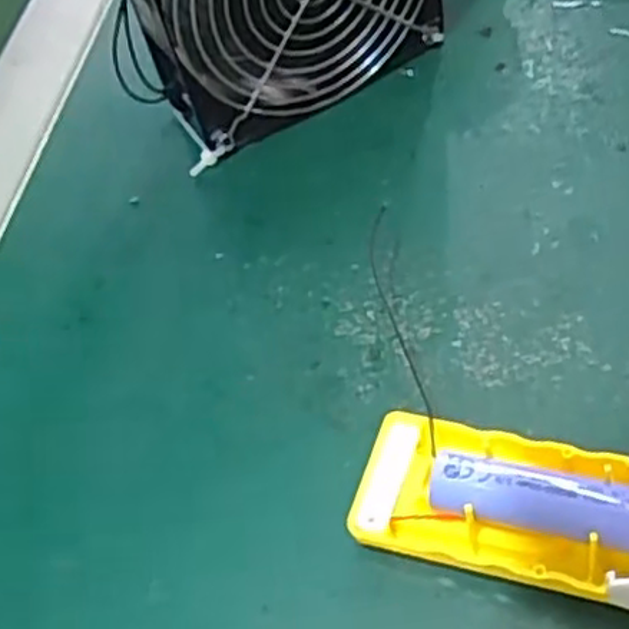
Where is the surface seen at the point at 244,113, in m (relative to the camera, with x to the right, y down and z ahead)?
(-0.028, -0.081, 0.383)

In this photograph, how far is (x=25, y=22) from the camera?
47.9 cm

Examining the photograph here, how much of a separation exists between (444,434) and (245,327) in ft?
0.307

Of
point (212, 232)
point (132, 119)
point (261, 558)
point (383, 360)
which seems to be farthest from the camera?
point (132, 119)

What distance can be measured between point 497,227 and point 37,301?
0.177 metres

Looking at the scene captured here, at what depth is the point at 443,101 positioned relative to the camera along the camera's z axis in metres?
0.398

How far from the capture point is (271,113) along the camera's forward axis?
39.3 centimetres

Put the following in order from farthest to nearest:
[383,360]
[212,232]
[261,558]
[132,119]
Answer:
[132,119], [212,232], [383,360], [261,558]

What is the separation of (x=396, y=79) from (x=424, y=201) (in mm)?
73

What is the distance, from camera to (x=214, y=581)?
29.3 cm

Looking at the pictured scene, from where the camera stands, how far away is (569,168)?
364 millimetres

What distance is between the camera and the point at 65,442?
1.082 feet

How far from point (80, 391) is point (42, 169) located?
0.115 m

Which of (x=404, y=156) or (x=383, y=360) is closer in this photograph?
(x=383, y=360)

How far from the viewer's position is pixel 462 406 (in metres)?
0.313

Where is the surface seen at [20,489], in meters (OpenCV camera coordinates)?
(-0.096, 0.058, 0.322)

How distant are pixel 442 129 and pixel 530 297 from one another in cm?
9.5

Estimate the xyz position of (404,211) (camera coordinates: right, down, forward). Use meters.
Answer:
(0.036, -0.040, 0.362)

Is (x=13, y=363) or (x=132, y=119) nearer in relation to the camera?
(x=13, y=363)

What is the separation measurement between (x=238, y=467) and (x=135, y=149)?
0.162m

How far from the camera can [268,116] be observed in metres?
0.393

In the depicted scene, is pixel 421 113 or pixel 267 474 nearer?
pixel 267 474

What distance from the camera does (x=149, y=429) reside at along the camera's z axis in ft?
1.081
